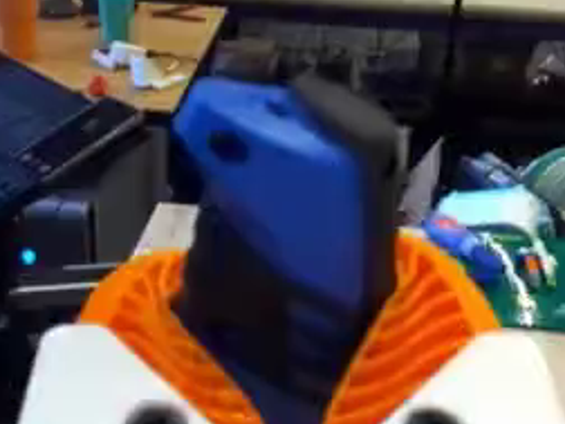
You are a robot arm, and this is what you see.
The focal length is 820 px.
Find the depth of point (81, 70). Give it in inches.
approximately 60.3 in

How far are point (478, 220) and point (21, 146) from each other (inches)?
approximately 22.1 in

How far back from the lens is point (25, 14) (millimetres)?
approximately 1522 mm

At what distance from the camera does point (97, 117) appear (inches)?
approximately 41.3 in

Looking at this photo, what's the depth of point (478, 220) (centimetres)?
approximately 95.1 cm

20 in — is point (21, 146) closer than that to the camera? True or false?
false

